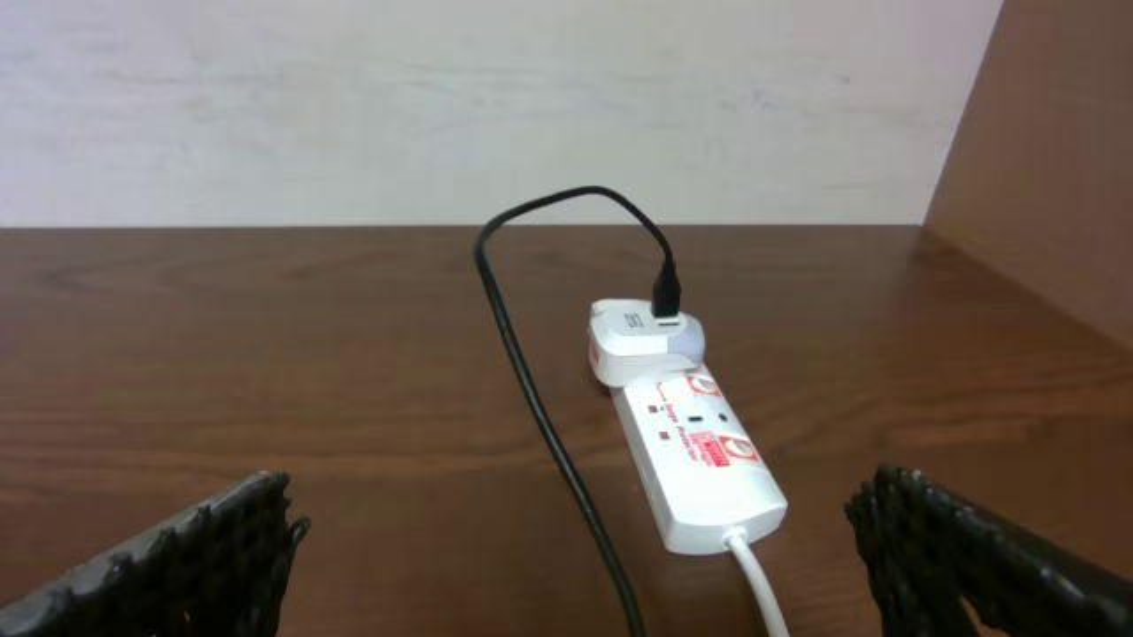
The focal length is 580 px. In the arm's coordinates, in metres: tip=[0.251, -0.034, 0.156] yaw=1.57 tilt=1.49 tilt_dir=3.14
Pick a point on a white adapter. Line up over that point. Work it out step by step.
White adapter: pixel (632, 337)
Where the gripper would land: below the picture
Gap right in the picture ≈ 0.044 m
Gap up in the picture ≈ 0.228 m
Picture right, in the arm's axes = (cos(yaw), sin(yaw)) = (cos(1.57), sin(1.57)) = (0.001, 1.000)
Picture up, in the arm's axes = (-sin(yaw), cos(yaw)) = (-1.000, 0.001)
Move = gap right · picture right + gap up · picture up = 0.044 · (0.001, 1.000) + 0.228 · (-1.000, 0.001) = (-0.228, 0.044) m
Goal = tip + move = (0.251, -0.034) + (-0.228, 0.044) = (0.023, 0.010) m
Length of the move = √((-0.228)² + 0.044²) = 0.232 m
Already lined up (within 0.02 m)? 0.232 ≥ 0.02, so no
